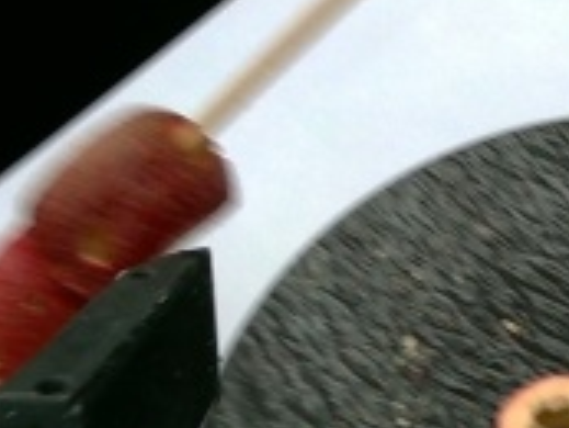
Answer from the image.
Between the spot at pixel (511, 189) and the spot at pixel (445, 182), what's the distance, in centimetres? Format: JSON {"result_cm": 2.5}
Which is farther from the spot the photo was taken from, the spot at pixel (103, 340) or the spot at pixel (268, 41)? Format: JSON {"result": "spot at pixel (268, 41)"}
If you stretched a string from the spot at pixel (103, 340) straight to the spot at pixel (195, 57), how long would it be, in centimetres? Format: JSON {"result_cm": 44.1}
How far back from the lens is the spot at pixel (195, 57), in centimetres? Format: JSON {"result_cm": 50.0}
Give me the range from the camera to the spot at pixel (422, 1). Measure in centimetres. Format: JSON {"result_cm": 40.0}
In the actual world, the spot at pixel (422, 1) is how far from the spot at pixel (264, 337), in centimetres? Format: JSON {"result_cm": 24.2}
